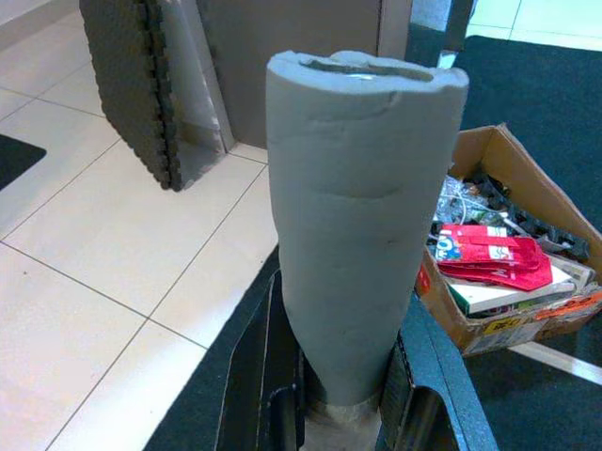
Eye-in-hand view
Tell me the distance from the camera to the spot at pixel (143, 354). Use cm. No need to be exact.
86
What's the spatial distance between the spot at pixel (143, 354) and the spot at pixel (141, 333) in cm? No need to be exact.
5
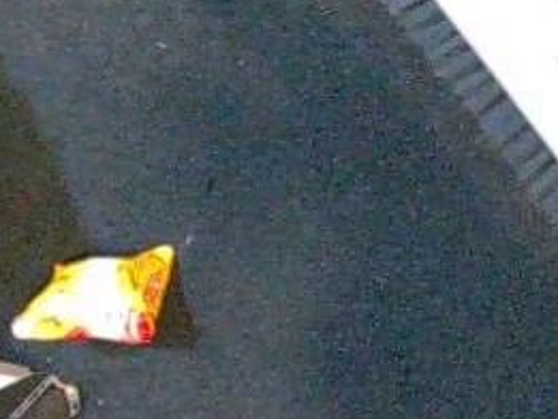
Tell me the distance from the camera to the dark floor @ (293, 317). Use cm. No need to be exact.
67
What's the spatial distance between the spot at pixel (52, 99) and the dark floor @ (293, 317) in cm? No need to be exact.
27
